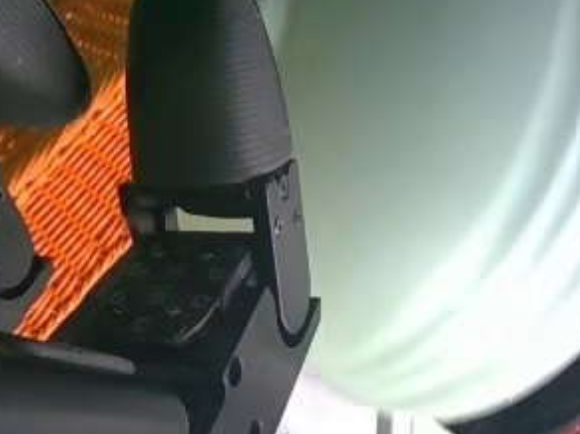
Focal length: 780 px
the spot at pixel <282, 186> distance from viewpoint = 4.4 inches.
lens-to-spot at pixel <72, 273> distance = 19.4 inches.
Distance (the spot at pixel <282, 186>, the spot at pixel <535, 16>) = 4.4 inches.
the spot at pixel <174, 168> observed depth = 4.1 inches.
